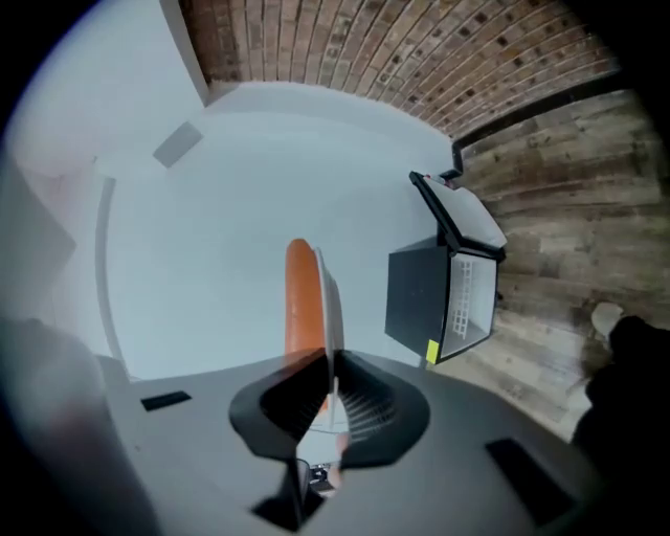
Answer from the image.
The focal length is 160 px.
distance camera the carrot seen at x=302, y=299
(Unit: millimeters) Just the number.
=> 121
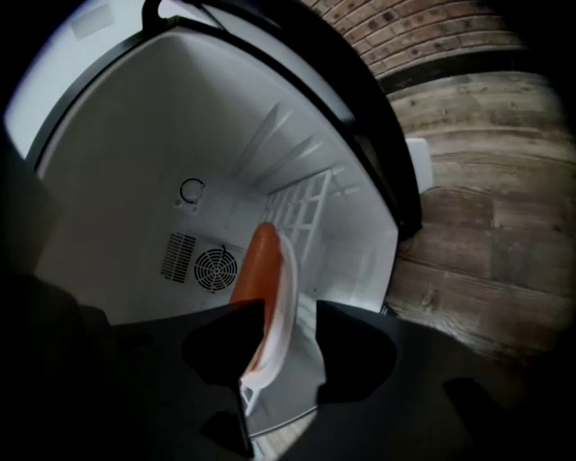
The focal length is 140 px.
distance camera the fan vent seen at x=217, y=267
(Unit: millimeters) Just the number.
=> 237
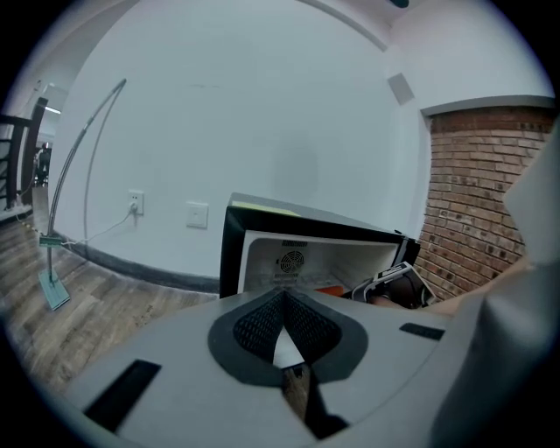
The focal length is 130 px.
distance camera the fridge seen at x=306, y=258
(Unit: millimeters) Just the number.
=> 433
